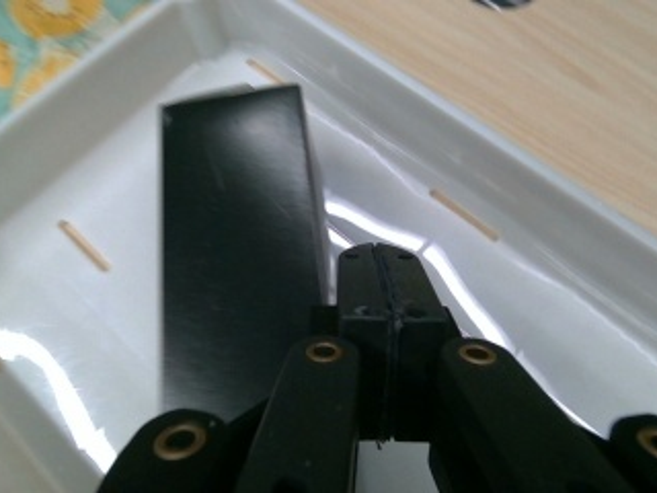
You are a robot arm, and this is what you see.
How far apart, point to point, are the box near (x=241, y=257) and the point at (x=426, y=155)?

0.110 m.

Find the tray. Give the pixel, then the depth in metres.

(x=50, y=132), 0.191 m

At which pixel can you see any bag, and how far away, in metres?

Not in view.

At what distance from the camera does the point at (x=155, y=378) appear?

0.182 m.

